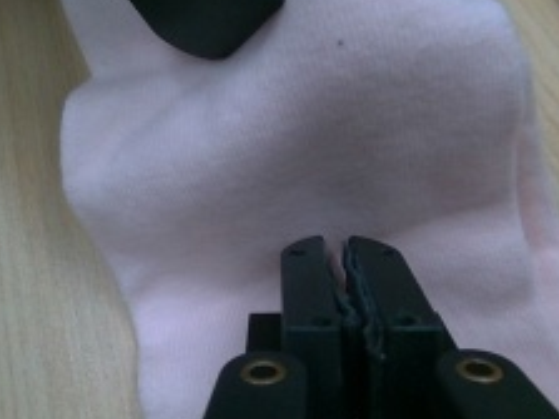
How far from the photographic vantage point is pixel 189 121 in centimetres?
9.5

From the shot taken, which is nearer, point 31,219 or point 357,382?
point 357,382

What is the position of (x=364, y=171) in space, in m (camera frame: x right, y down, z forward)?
(0.013, -0.006, 0.084)

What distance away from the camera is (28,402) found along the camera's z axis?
0.107 metres

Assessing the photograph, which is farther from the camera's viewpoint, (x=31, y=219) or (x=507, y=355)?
(x=31, y=219)

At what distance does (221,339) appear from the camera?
3.81 inches

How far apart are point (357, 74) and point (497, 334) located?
2.09 inches

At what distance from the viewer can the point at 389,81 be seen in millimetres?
73

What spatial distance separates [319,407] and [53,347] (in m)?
0.069

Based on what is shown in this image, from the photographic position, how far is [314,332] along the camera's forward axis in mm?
68

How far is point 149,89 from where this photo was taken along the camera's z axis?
4.04 inches

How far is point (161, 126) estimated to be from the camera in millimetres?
99

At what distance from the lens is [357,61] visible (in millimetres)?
79

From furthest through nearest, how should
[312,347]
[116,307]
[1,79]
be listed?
[1,79] > [116,307] > [312,347]

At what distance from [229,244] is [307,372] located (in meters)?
0.039

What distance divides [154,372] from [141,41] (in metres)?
0.061

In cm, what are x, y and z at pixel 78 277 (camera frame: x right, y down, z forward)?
(-4.4, 1.5, 12.0)

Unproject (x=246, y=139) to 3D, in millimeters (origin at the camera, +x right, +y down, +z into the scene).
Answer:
(-5, -11, 90)

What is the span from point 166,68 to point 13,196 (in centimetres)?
5.8

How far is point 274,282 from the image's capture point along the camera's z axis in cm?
10.0

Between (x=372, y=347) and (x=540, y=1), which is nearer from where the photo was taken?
(x=372, y=347)

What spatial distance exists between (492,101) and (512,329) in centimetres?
4.4

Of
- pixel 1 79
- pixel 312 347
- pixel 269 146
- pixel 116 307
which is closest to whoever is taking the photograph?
pixel 312 347
